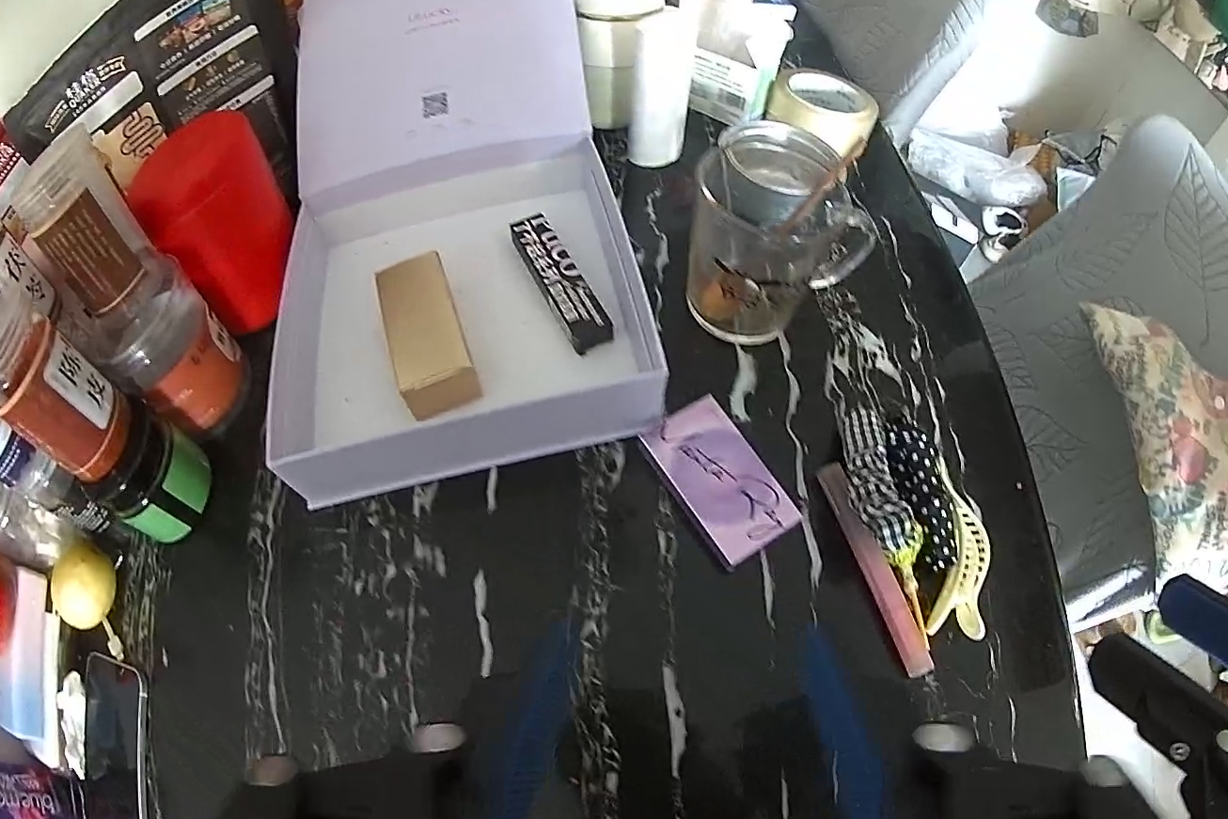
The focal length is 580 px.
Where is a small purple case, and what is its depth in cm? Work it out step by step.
Position in the image: (720, 482)
Edge pixels: (673, 414), (766, 546)
Size in the image = sqrt((766 - 673)**2 + (546 - 414)**2) = 161 px
Actual size ~ 9.1 cm
Depth = focal length * actual size / size in the image = 580 * 9.1 / 161 = 32.8 cm
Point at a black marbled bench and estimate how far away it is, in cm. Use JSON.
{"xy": [385, 592], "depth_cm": 28.5}
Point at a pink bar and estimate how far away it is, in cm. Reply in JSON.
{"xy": [873, 574], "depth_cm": 30.9}
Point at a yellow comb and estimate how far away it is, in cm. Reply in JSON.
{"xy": [952, 582], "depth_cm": 30.8}
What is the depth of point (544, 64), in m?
0.338
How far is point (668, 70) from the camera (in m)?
0.356
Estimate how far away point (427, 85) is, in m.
0.321
